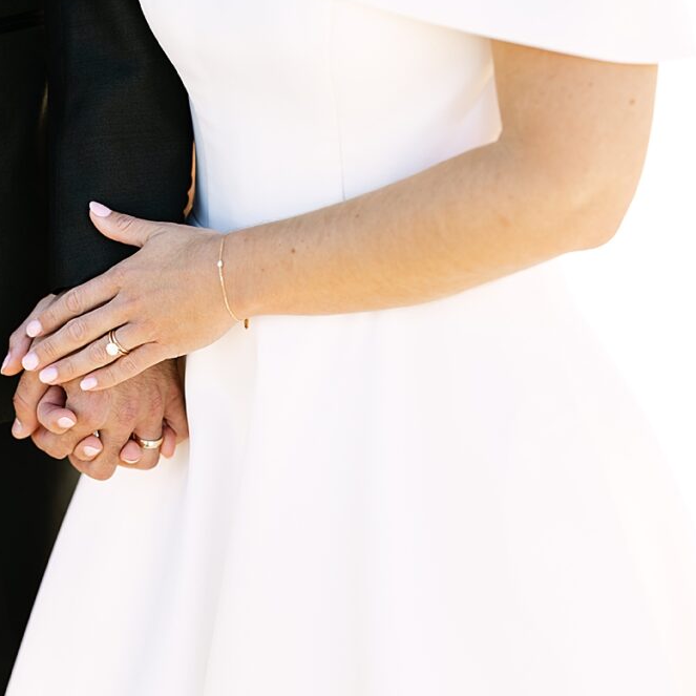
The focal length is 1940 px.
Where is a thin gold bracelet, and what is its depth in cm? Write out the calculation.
Position in the image: (224, 283)
Edges: (222, 236), (244, 328)
Apparent size = sqrt((244 - 222)^2 + (328 - 236)^2) = 95 px
True size: about 6.0 cm
Depth = focal length * true size / apparent size = 1940 * 6.0 / 95 = 122.5 cm
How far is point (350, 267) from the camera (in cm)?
118.8
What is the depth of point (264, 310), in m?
1.23
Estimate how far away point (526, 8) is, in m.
1.09
